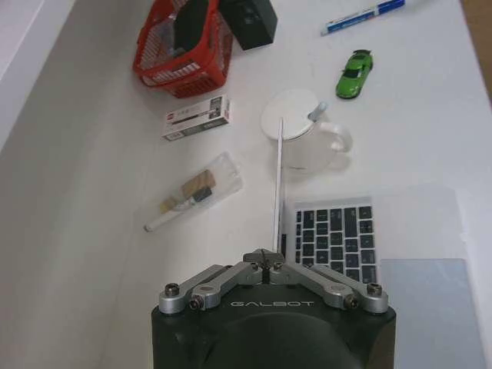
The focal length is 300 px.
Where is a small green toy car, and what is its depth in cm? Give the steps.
Pixel: (354, 74)
Edges: (343, 99), (366, 50)
Apparent size = √((366 − 343)² + (99 − 50)²) = 54 px
True size ≈ 8.6 cm
Depth = focal length × true size ÷ apparent size = 300 × 8.6 ÷ 54 = 47.8 cm
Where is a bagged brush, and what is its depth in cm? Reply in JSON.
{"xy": [192, 191], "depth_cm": 52.8}
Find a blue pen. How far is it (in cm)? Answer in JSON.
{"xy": [362, 17], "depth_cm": 52.2}
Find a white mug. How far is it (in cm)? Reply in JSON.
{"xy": [296, 138], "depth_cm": 38.3}
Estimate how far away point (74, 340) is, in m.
0.452
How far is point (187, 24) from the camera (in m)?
0.641
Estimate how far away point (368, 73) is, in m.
0.480
